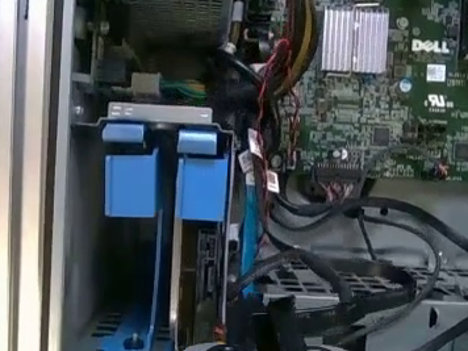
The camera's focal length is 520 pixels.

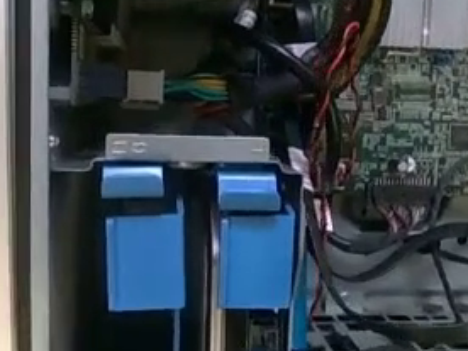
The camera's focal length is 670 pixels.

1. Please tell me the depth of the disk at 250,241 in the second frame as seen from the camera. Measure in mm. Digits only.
185
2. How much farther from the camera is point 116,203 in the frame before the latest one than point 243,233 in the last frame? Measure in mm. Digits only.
35
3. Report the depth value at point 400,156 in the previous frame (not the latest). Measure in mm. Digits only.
365
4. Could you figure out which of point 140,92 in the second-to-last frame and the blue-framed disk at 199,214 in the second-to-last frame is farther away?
point 140,92 in the second-to-last frame
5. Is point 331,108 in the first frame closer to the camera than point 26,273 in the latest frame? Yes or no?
no
